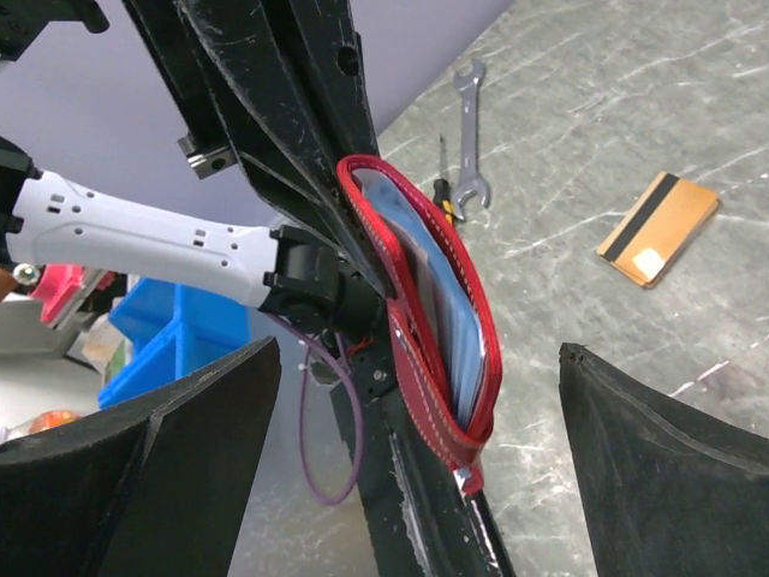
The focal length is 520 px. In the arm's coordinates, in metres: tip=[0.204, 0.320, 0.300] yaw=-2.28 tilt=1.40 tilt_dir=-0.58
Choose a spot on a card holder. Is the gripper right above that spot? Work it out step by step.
Card holder: pixel (457, 444)
Going straight down, the gripper lands at: (427, 356)
Error right in the image ~ -0.001 m
Error up in the image ~ -0.022 m
Image right, in the arm's axes = (cos(yaw), sin(yaw)) = (cos(-2.28), sin(-2.28)) = (-0.651, -0.759)
Image up, in the arm's axes = (-sin(yaw), cos(yaw)) = (0.759, -0.651)
Move = error right * image right + error up * image up = -0.001 * (-0.651, -0.759) + (-0.022) * (0.759, -0.651) = (-0.016, 0.015) m
Goal = tip + move = (0.204, 0.320) + (-0.016, 0.015) = (0.188, 0.335) m
Length of the move = sqrt((-0.016)**2 + 0.015**2) = 0.022 m
Lined up (within 0.02 m)? 0.022 >= 0.02, so no
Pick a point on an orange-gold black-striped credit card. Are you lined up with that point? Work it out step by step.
Orange-gold black-striped credit card: pixel (648, 241)
Going straight down, the gripper lands at: (427, 356)
Error right in the image ~ 0.011 m
Error up in the image ~ 0.178 m
Image right, in the arm's axes = (cos(yaw), sin(yaw)) = (cos(-2.28), sin(-2.28)) = (-0.651, -0.759)
Image up, in the arm's axes = (-sin(yaw), cos(yaw)) = (0.759, -0.651)
Move = error right * image right + error up * image up = 0.011 * (-0.651, -0.759) + 0.178 * (0.759, -0.651) = (0.128, -0.124) m
Goal = tip + move = (0.204, 0.320) + (0.128, -0.124) = (0.332, 0.196) m
Length of the move = sqrt(0.128**2 + (-0.124)**2) = 0.178 m
Lined up (within 0.02 m)? 0.178 >= 0.02, so no
